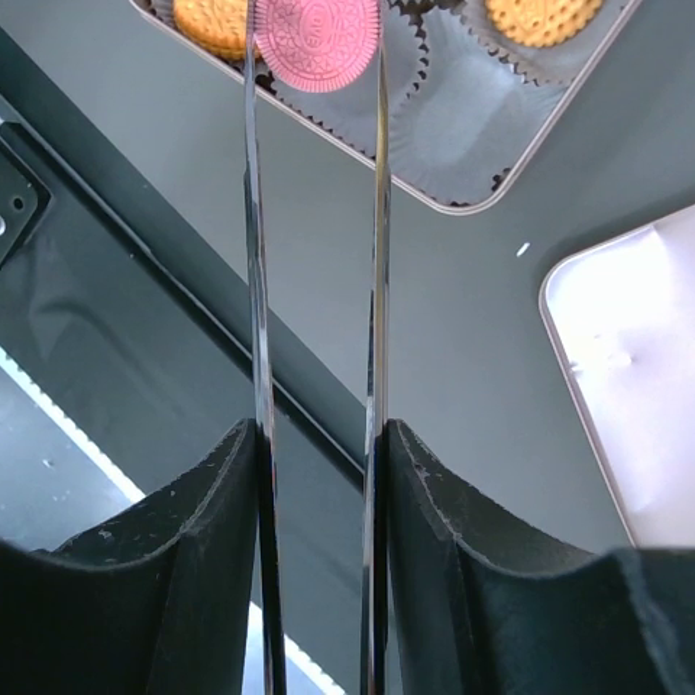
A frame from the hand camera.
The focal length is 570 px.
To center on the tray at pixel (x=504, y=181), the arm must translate right.
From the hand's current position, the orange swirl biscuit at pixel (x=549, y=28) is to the right.
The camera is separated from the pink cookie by 20.1cm.
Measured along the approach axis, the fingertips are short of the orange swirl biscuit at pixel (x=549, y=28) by 16.8cm.
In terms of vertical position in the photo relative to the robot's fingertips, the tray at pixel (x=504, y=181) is further up.
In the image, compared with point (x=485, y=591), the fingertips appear higher.
